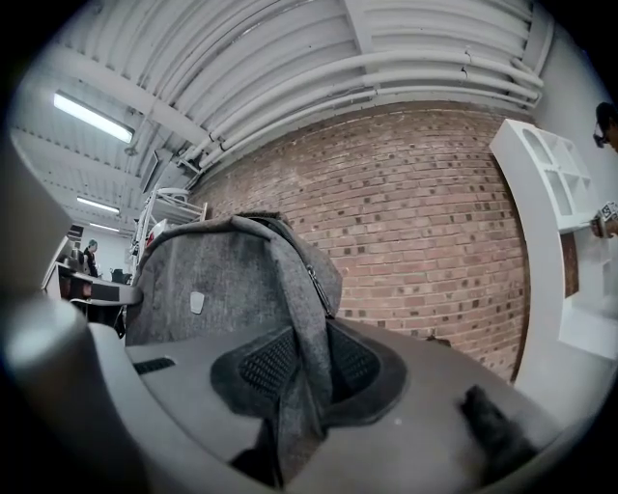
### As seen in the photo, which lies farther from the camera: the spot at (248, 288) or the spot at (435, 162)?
The spot at (435, 162).

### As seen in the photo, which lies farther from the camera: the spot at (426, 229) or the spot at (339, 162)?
The spot at (339, 162).

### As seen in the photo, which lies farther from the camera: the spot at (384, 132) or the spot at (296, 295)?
The spot at (384, 132).

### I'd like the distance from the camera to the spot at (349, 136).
About 95.3cm.

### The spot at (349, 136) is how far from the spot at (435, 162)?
About 64.8cm.

